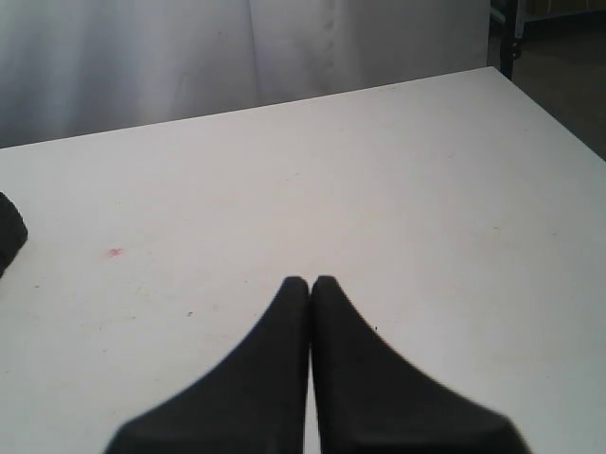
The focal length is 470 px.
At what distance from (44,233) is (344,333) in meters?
0.49

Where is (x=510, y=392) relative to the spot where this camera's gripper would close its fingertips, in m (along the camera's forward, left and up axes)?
(0.161, -0.123, -0.077)

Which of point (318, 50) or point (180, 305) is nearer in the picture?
point (180, 305)

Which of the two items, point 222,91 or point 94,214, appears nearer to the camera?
point 94,214

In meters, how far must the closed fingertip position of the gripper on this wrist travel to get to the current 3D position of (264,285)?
0.27

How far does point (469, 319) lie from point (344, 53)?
0.56 metres

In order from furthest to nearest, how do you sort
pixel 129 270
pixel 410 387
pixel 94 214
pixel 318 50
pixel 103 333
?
pixel 318 50
pixel 94 214
pixel 129 270
pixel 103 333
pixel 410 387

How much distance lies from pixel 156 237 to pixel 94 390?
0.16m

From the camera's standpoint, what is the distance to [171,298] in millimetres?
385

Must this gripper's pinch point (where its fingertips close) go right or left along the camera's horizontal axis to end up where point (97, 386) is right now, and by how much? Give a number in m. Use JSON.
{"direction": "left", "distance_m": 0.143}

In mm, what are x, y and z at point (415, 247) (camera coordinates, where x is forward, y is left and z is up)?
(393, -95, -34)

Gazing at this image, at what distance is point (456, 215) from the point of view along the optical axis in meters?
0.42

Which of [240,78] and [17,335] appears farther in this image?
[240,78]

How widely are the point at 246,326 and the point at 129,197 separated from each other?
252 mm

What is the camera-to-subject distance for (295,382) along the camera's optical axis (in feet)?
0.23

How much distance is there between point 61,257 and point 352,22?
559mm

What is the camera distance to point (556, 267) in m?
0.35

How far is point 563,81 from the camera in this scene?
6.925 feet

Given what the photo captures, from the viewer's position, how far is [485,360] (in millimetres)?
300

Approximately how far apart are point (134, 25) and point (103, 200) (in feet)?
1.24

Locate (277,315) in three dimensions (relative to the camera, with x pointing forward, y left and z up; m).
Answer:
(0.093, 0.005, -0.022)

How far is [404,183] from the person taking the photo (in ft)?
1.54

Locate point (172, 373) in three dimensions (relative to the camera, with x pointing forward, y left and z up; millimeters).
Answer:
(326, 89, -115)

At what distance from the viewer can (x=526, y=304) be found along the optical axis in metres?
0.33

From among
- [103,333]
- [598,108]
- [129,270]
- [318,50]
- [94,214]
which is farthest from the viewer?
[598,108]

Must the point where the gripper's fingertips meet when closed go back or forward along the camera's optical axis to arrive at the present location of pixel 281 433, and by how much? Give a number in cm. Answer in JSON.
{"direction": "back", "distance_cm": 6.8}

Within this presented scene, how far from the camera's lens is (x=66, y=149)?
0.65 metres
